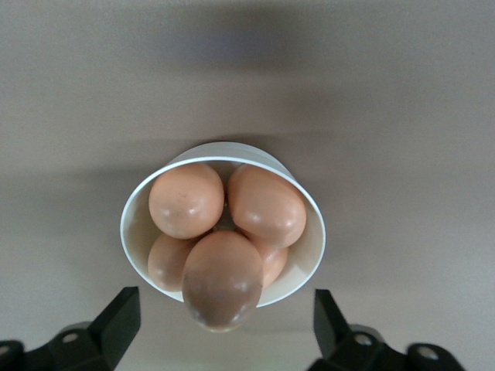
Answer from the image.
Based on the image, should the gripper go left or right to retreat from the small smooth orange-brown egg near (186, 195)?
Right.
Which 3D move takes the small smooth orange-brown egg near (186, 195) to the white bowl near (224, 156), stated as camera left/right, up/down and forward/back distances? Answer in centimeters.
Right: 2.0 centimetres, then up: 1.9 centimetres, then back: 0.6 centimetres.
